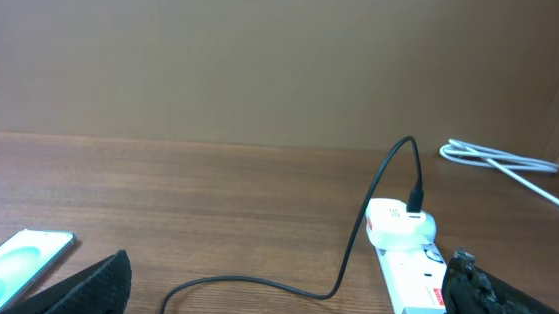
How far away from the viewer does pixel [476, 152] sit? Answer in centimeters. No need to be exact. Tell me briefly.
The distance from the camera to pixel [476, 152] is 61 cm.
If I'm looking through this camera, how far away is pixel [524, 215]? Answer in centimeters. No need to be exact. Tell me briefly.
Measured from the camera, pixel [524, 215] is 46 cm away.
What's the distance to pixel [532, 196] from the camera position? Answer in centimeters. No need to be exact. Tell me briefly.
Pixel [532, 196] sits 51 cm from the camera.
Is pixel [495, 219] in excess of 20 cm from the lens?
yes
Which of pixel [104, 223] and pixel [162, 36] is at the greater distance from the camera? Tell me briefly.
Between pixel [104, 223] and pixel [162, 36], the greater distance from the camera belongs to pixel [162, 36].
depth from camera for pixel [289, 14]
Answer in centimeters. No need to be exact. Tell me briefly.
In this image, the depth of pixel [289, 14] is roughly 54 cm.
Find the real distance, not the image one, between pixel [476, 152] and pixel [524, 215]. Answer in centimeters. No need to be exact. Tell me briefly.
The distance from pixel [476, 152] to pixel [524, 215] is 18 cm.
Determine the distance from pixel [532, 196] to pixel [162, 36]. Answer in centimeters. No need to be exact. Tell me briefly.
Between pixel [532, 196] and pixel [162, 36], the distance is 67 cm.
